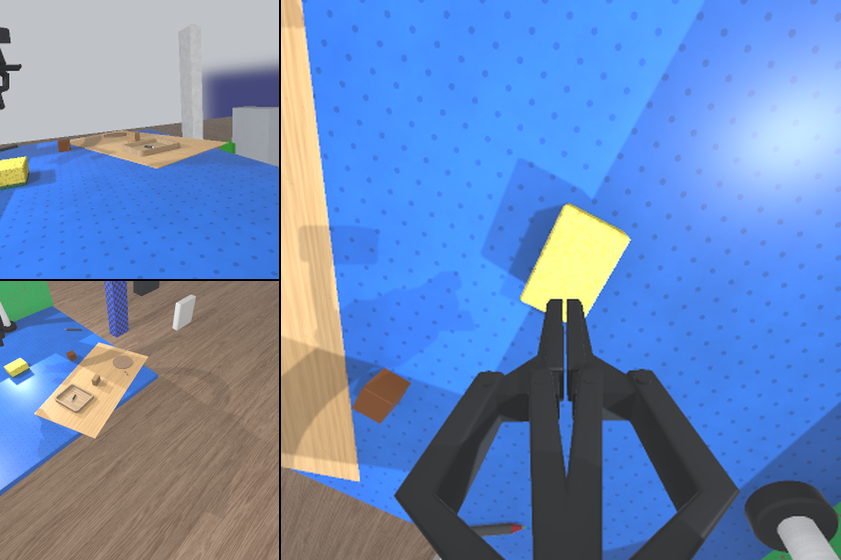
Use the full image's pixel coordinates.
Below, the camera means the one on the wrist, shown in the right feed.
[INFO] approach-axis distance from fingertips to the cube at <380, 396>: 3.4 inches
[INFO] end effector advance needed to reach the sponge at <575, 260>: 4.1 inches
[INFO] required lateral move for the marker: left
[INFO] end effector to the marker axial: 1.5 inches
